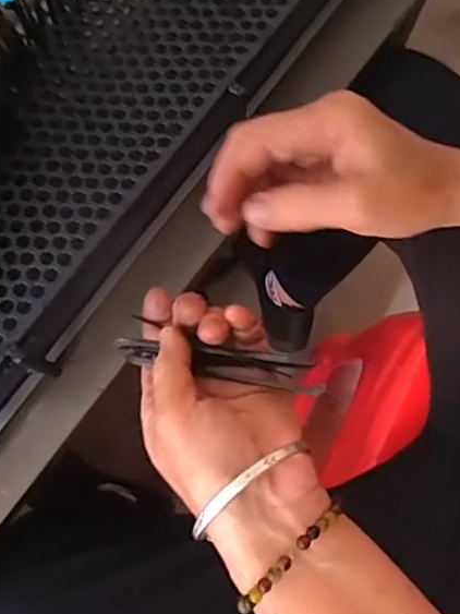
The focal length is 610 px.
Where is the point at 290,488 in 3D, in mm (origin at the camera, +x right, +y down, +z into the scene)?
(27, 81, 273)

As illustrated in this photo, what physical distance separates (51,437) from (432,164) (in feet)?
0.970

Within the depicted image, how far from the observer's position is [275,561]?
0.865ft

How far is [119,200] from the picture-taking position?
0.369 metres

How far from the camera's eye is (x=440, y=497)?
0.438 m

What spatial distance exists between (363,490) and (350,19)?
405 mm

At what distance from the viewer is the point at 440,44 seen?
1.102 metres

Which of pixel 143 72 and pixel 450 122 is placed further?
pixel 450 122

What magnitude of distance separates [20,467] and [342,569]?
23.8cm

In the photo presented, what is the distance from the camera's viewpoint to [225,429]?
0.276 meters

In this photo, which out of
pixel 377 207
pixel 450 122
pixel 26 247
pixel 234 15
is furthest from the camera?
pixel 450 122

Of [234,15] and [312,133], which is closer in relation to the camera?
[312,133]

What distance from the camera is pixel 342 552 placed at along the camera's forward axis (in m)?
0.271

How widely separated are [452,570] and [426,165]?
0.980 feet

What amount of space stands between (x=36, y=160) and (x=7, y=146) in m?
0.019

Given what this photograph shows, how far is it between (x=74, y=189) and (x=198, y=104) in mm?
94

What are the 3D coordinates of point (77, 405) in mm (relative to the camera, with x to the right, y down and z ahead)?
(-103, 66, 422)

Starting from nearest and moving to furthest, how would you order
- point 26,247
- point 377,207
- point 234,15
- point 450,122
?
point 377,207 < point 26,247 < point 234,15 < point 450,122

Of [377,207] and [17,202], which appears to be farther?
[17,202]

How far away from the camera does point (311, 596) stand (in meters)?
0.262

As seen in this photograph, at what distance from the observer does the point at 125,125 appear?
1.260 ft

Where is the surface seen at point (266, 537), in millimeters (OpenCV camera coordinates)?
(16, 99, 266)

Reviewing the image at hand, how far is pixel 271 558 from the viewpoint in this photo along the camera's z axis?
264 mm
